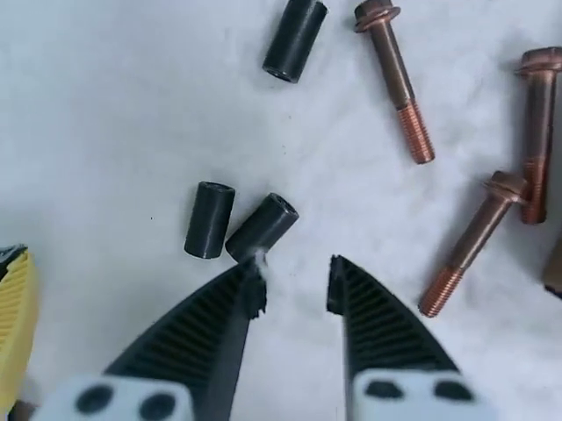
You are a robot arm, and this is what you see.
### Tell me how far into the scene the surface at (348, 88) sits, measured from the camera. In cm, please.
18.6 cm

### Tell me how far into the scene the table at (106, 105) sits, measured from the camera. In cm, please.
19.8 cm

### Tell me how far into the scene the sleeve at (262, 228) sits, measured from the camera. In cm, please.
18.2 cm

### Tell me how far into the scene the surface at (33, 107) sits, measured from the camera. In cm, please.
20.2 cm

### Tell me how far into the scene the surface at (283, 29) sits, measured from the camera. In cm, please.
17.1 cm

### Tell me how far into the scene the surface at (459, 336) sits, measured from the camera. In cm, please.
19.6 cm

